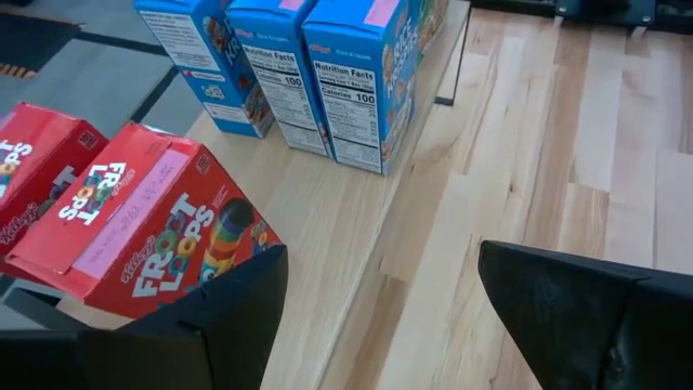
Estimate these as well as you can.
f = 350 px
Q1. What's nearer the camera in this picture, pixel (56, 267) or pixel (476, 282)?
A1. The closer one is pixel (56, 267).

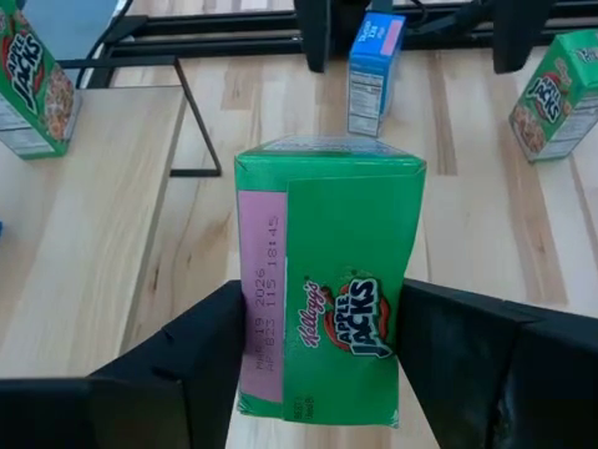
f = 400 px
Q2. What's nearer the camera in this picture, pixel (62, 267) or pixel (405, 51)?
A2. The closer one is pixel (62, 267).

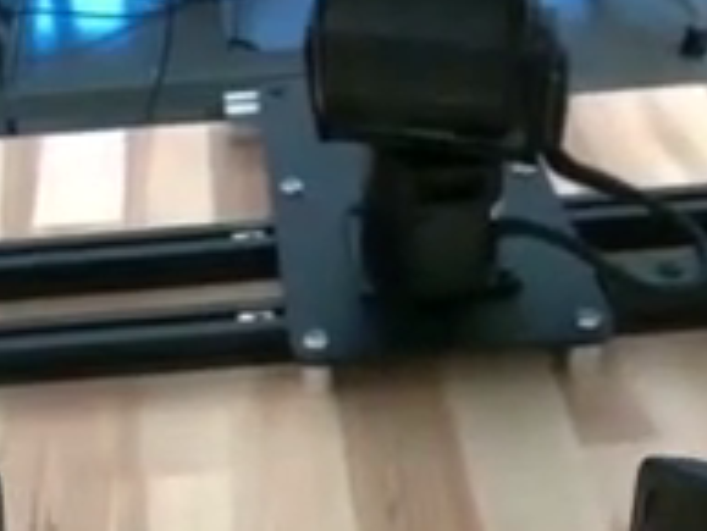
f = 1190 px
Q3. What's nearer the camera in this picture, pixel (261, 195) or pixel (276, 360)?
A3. The closer one is pixel (276, 360).

